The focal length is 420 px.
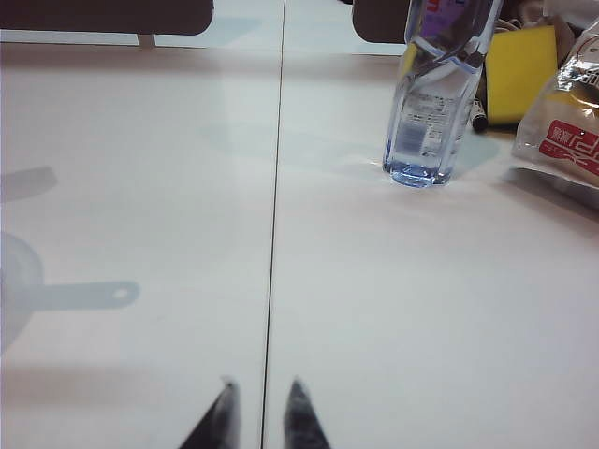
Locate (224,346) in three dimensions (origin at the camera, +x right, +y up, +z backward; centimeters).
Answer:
(-4.4, -6.8, -23.5)

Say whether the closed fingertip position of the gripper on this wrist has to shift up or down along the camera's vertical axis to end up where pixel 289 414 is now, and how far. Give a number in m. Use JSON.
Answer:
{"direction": "down", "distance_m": 0.055}

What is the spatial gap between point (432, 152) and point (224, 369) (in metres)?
0.24

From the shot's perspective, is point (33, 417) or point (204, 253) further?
point (204, 253)

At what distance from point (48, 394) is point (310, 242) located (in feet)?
0.58

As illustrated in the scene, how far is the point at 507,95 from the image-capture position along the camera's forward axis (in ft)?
1.47

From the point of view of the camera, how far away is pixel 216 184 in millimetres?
358

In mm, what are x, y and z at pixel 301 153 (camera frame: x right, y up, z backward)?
(-3, 66, -407)

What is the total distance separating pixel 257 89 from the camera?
527mm

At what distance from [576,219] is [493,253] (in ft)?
0.30

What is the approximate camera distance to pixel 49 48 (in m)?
0.61

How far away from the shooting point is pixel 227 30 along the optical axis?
72.0 cm

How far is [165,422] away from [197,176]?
0.707ft

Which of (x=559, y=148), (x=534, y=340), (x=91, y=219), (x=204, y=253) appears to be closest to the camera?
(x=534, y=340)

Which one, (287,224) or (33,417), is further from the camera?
(287,224)

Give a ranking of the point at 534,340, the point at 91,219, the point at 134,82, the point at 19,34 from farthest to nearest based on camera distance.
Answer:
1. the point at 19,34
2. the point at 134,82
3. the point at 91,219
4. the point at 534,340

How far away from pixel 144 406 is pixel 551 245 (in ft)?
0.95

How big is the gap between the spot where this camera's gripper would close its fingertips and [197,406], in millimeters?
131

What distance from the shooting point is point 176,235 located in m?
0.30

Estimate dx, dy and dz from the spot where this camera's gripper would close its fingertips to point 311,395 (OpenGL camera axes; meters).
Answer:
(0.012, -0.049, -0.119)

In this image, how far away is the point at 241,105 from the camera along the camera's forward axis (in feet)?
1.60

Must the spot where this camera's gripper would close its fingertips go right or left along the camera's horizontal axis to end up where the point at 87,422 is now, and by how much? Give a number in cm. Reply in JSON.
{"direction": "left", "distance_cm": 9.3}

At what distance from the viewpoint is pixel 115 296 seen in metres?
0.26

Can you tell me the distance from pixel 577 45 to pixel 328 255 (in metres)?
0.29

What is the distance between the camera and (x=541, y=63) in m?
0.44

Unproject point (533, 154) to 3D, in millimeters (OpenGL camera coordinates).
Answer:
(192, 58, -360)

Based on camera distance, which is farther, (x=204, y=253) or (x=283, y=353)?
(x=204, y=253)
